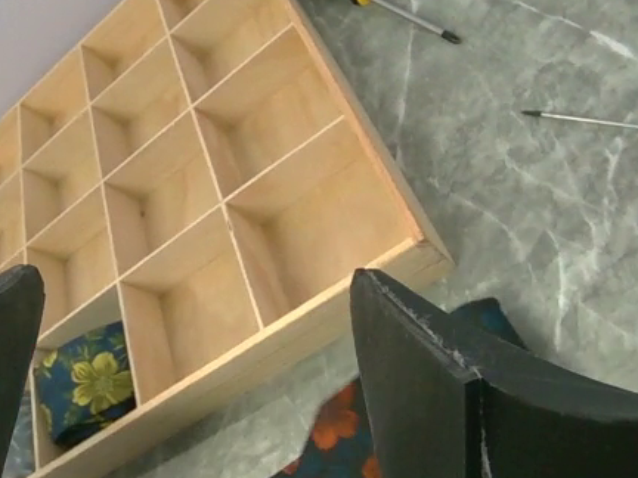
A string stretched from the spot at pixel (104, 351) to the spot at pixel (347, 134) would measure 232 millimeters.
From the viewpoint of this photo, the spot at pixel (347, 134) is 441 millimeters away.
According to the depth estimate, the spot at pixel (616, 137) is 386 millimeters from the camera.
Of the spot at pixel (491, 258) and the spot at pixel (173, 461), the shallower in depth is the spot at pixel (491, 258).
